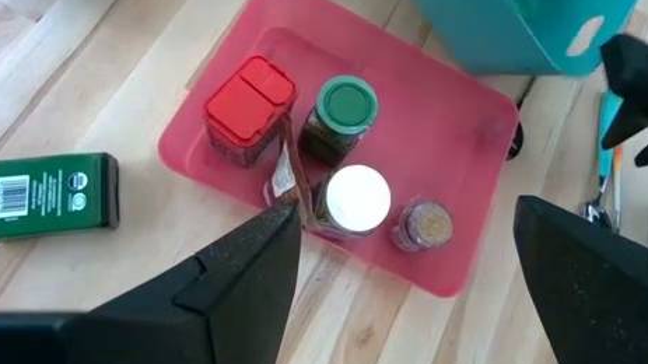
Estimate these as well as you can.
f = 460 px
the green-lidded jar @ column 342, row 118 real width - 0.039 metres.
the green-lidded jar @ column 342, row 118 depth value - 0.316 metres.
